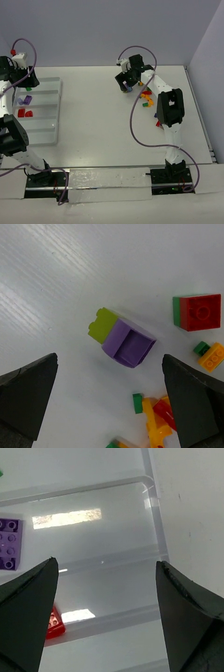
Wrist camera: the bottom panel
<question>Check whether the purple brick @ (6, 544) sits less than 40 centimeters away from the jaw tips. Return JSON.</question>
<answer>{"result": true}</answer>
